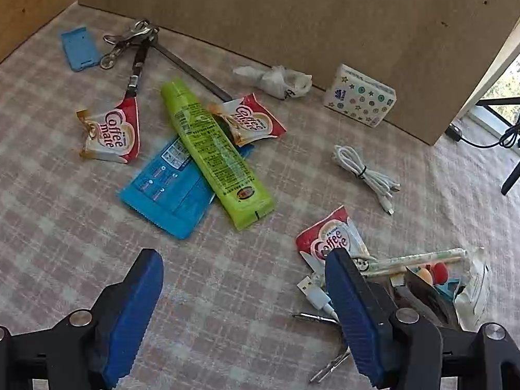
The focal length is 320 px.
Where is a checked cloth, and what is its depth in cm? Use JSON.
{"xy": [8, 191], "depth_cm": 22.2}
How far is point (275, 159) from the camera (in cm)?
30.7
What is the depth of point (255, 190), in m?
0.27
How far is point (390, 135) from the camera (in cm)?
37.1
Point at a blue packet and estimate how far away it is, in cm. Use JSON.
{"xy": [168, 194], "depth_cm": 25.7}
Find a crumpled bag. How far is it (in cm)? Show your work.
Position in the image: (277, 80)
Edge pixels: (235, 68), (309, 91)
Size in pixels = √((309 − 235)² + (91 − 68)²) = 77 px
True size ≈ 8.4 cm
Distance from the camera = focal length × true size / size in pixels = 320 × 8.4 / 77 = 34.9 cm
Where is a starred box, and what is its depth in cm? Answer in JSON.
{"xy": [360, 101], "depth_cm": 33.9}
